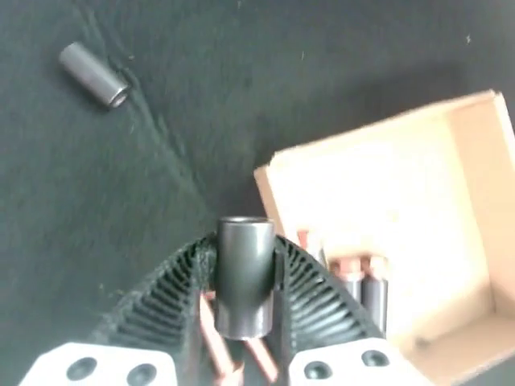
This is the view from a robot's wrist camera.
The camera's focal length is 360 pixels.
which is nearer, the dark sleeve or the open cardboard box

the dark sleeve

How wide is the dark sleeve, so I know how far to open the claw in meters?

0.020 m

